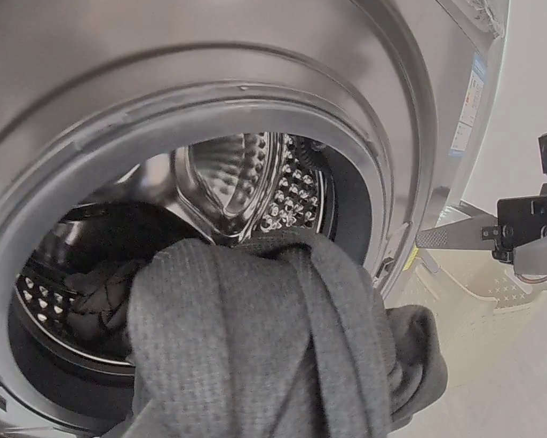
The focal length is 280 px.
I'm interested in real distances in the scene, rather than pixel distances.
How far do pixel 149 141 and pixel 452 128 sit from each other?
276mm

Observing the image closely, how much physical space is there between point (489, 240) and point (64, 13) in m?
0.277

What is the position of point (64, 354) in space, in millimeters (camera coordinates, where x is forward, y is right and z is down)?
(196, -179, 129)

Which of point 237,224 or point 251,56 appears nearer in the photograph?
point 251,56

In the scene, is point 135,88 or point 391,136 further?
point 391,136

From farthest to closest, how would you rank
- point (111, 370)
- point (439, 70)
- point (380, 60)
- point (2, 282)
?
point (111, 370)
point (439, 70)
point (380, 60)
point (2, 282)

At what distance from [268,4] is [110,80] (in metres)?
0.075

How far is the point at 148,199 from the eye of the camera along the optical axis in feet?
1.350

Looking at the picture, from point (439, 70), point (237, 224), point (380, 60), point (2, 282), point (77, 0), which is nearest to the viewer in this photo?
point (77, 0)

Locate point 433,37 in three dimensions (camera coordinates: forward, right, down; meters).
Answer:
(0.159, 0.120, -0.124)

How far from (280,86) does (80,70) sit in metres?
0.087

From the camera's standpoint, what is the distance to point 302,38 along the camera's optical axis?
0.383 ft

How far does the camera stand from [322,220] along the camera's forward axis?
30.2cm

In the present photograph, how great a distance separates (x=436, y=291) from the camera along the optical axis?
0.578 m

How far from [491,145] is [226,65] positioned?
2.585 meters

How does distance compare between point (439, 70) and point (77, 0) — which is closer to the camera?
point (77, 0)

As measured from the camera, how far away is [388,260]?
306 millimetres

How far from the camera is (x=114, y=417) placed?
0.638 ft

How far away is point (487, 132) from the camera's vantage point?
1888 millimetres

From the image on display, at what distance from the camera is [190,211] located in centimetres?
46.6

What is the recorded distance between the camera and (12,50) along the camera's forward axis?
0.054 metres

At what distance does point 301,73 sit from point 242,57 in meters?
0.035

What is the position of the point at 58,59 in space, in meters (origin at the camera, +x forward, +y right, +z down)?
(0.066, -0.072, -0.052)
